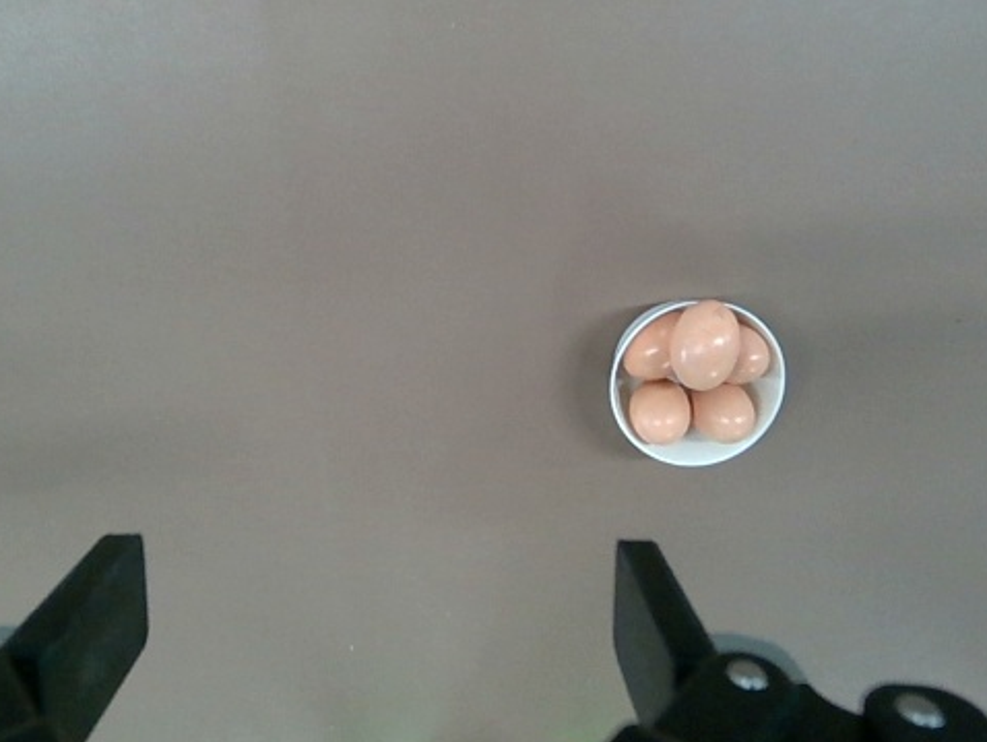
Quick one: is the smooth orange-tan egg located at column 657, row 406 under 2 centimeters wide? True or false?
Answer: false
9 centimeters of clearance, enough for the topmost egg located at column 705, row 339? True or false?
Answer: true
